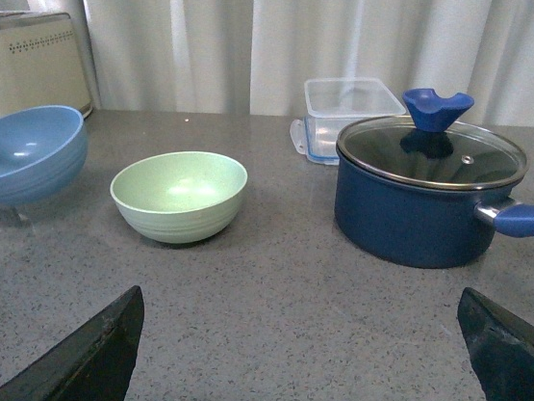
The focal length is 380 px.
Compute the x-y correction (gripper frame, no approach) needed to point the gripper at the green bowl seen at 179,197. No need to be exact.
left: 10 cm; down: 13 cm
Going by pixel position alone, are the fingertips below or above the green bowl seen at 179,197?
below
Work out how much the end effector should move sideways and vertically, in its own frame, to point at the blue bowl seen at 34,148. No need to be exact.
left: 27 cm; down: 9 cm
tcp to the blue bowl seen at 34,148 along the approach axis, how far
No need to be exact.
about 34 cm
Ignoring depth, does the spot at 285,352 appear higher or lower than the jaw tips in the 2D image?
lower
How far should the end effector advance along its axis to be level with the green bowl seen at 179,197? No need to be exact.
about 30 cm
